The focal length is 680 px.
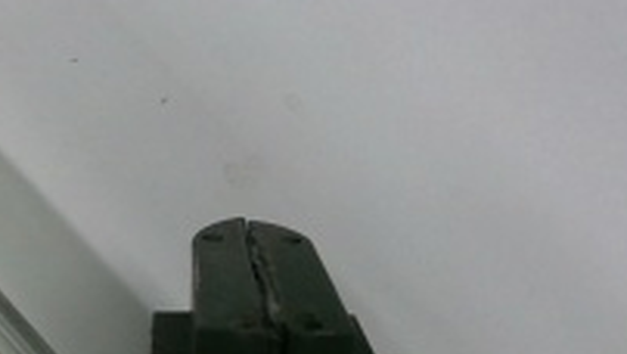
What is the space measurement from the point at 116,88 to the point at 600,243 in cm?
11.1

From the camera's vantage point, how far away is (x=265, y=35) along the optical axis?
15.0cm

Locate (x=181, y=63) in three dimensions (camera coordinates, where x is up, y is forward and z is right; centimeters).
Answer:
(2.4, 14.0, -2.8)

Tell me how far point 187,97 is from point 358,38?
0.04 meters

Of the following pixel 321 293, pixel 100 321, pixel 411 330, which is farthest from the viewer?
pixel 411 330

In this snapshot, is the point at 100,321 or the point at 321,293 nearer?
the point at 321,293

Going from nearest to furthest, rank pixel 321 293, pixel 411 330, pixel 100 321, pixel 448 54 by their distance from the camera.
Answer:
1. pixel 321 293
2. pixel 100 321
3. pixel 411 330
4. pixel 448 54

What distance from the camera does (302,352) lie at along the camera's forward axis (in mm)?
76

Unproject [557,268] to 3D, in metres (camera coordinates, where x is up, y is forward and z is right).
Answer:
(-0.020, 0.156, 0.051)

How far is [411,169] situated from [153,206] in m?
0.06

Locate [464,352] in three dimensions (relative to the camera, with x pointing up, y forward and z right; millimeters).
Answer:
(-36, 141, 30)

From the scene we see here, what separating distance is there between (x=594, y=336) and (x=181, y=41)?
0.11 m

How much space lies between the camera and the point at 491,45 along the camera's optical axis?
17.1cm

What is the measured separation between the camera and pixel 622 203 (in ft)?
0.55

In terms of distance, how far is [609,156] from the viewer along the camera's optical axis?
17.2 centimetres

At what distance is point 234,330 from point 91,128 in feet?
0.22

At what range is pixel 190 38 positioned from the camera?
143 millimetres

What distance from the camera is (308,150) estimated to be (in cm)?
14.4

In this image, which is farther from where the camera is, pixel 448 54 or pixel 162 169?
pixel 448 54

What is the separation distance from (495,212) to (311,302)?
0.269 ft

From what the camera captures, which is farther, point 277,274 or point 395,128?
point 395,128

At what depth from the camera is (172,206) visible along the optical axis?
0.13 metres

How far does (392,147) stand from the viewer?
0.15m
